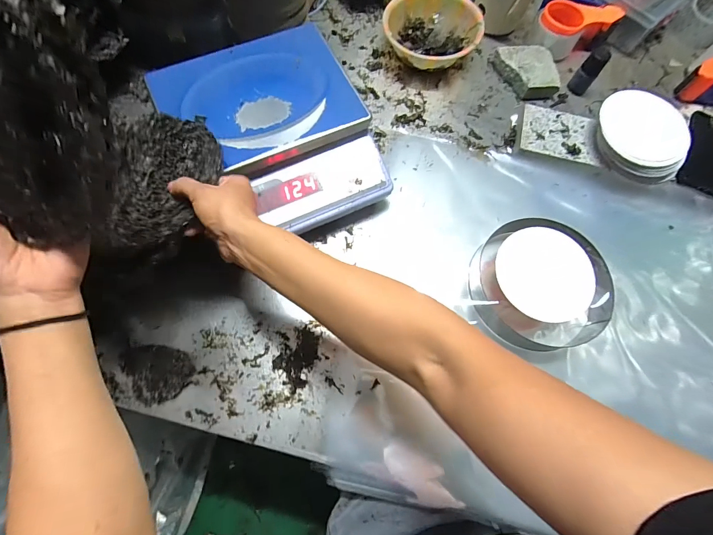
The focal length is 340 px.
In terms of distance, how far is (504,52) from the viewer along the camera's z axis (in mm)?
661

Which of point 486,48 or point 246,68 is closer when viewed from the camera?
point 246,68

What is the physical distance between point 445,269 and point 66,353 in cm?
46.5

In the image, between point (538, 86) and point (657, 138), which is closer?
point (657, 138)

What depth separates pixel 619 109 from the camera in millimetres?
570

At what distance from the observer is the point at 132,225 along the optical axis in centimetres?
39.1

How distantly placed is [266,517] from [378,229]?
35.56 inches

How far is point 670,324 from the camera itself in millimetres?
617

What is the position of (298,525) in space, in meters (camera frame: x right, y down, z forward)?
(-0.159, 0.712, 0.933)

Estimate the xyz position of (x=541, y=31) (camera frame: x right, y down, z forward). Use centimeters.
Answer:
(37.2, -47.3, 67.9)

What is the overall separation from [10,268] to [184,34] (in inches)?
21.75

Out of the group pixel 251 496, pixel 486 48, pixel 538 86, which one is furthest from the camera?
pixel 251 496

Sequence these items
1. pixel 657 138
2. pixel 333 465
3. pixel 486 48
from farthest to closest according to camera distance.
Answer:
1. pixel 486 48
2. pixel 657 138
3. pixel 333 465

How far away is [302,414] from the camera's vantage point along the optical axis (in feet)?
1.516

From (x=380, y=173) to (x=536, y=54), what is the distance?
44.1 cm

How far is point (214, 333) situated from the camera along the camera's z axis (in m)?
0.493

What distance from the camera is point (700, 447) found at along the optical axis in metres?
0.546

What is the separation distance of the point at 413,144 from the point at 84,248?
0.506 m

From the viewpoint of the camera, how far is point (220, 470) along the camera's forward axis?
97.1 cm

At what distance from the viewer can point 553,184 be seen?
1.933 ft

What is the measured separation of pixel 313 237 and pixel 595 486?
0.446m

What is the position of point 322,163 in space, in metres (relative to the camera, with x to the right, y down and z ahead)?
(-0.051, -0.155, 0.506)

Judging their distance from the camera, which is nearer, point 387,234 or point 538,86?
point 387,234
